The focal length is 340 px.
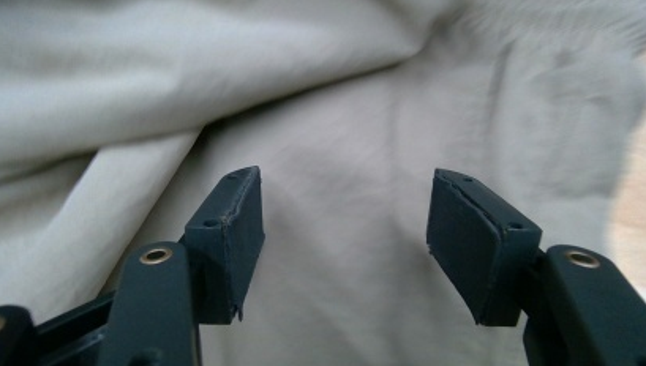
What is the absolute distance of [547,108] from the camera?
157 mm

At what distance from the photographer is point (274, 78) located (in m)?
0.136

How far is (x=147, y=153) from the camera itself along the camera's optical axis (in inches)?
4.39

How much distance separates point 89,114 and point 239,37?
0.064 metres

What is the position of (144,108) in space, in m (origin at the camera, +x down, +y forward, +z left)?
(-0.026, 0.118, 0.062)

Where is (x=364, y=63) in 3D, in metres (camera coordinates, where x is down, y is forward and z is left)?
(-0.050, 0.143, -0.017)

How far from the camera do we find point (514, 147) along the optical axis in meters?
0.137

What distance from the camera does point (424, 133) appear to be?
134mm

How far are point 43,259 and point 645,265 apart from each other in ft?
0.620

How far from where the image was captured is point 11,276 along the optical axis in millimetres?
89

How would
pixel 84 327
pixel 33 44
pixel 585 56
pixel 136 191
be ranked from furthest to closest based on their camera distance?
pixel 585 56 > pixel 33 44 > pixel 136 191 > pixel 84 327

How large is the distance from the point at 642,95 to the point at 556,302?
0.163 meters

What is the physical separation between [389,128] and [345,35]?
0.043 m

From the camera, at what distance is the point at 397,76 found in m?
0.149

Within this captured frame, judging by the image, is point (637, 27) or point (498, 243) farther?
point (637, 27)

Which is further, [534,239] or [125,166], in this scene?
[125,166]

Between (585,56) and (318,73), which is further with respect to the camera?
(585,56)

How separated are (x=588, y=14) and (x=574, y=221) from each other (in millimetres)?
127

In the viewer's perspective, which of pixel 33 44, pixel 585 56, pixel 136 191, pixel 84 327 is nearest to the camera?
pixel 84 327

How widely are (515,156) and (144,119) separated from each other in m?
0.139

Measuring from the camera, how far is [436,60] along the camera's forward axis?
0.155 metres

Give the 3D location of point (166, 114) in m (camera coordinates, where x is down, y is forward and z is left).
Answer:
(-0.024, 0.119, 0.055)

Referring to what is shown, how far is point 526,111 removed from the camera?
0.504 feet
